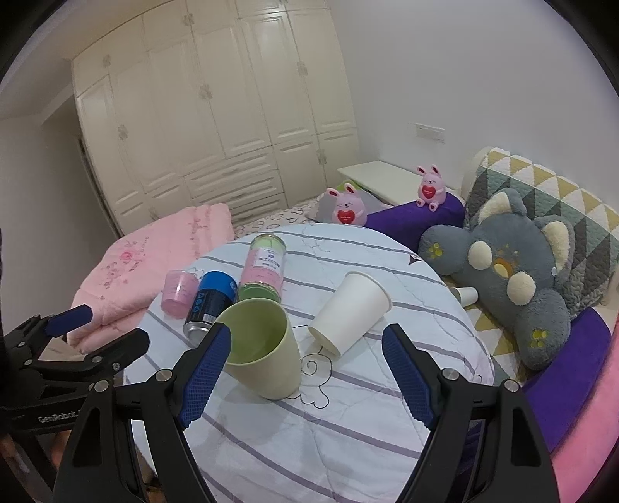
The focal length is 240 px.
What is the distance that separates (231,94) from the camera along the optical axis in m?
1.474

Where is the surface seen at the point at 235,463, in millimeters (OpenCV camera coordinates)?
(-73, 208, 178)

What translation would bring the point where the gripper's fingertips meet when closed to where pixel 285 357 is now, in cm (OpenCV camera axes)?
(-1.9, 4.4, 6.9)

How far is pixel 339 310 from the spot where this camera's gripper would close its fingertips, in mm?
141

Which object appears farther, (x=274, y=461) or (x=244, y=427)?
(x=244, y=427)

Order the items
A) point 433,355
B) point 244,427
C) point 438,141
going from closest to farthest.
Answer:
point 244,427 → point 433,355 → point 438,141

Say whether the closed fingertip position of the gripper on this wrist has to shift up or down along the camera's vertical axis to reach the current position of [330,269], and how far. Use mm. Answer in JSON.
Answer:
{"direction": "up", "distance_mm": 29}

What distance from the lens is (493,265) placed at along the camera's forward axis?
0.553m

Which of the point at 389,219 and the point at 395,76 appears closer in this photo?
the point at 389,219

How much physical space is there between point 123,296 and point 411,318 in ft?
3.285

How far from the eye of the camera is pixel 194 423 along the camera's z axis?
220 mm

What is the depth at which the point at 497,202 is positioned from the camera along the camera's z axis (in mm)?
570

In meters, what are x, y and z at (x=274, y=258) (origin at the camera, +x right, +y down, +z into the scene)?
(-0.049, -0.011, 0.377)

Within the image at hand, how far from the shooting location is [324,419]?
0.695ft

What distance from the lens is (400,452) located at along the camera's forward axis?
0.530 feet

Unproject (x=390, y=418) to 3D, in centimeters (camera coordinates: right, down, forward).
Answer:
(8.7, 15.5, 19.4)

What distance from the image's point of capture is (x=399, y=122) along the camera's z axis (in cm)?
130.7

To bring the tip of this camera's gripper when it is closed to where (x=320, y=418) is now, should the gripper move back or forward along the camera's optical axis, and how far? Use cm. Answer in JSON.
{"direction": "forward", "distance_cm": 8.4}

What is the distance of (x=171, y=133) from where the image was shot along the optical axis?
1.495 m

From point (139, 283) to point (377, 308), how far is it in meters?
0.942

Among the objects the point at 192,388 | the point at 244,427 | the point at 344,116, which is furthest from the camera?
the point at 344,116

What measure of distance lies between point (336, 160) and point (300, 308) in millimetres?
1977

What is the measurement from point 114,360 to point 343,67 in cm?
232.3

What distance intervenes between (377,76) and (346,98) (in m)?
0.498

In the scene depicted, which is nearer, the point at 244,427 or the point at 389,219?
the point at 244,427

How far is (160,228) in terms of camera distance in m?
1.283

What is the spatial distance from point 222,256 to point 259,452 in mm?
416
